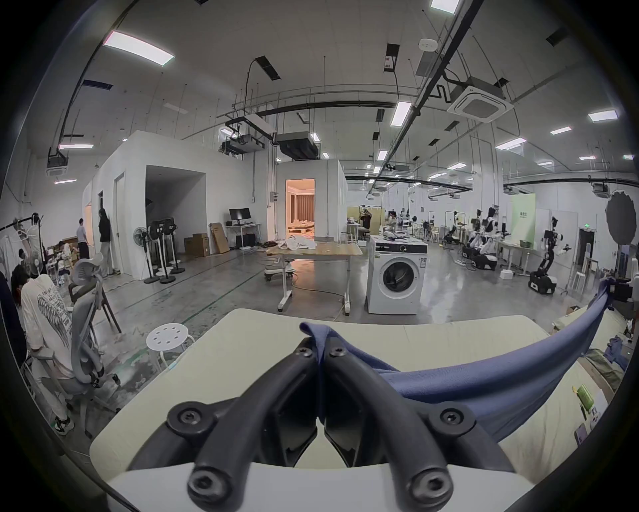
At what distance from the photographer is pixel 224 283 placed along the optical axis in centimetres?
285.0

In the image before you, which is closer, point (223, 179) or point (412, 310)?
point (412, 310)

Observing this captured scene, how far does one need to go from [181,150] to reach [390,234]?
4.933 m

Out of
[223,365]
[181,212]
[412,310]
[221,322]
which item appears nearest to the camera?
[223,365]

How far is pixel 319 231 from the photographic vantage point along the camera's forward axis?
6884 mm

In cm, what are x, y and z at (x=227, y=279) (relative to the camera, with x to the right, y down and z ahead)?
(-161.7, 40.3, 304.4)

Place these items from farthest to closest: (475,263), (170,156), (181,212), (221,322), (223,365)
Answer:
(181,212) > (475,263) > (170,156) > (221,322) > (223,365)

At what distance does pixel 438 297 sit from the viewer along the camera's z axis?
2.389 meters

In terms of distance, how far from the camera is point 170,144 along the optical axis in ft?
9.648

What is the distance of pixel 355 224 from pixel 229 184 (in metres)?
4.485

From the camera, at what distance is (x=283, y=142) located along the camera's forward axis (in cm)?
498.0

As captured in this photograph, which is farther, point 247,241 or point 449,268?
point 247,241

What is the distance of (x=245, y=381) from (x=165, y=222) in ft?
12.778

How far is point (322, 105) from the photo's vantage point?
342.5 cm

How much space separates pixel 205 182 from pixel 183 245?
2085 millimetres

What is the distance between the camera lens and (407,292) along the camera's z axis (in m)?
1.913

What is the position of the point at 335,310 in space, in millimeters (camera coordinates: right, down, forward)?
(178, 638, 2155)

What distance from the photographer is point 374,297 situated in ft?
6.497

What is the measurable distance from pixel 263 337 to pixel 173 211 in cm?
614.4

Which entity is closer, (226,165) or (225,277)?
(225,277)

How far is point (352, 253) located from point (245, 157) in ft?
20.302

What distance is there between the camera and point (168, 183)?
4.322m

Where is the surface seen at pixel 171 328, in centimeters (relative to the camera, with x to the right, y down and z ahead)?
(-96.7, 46.6, 91.9)
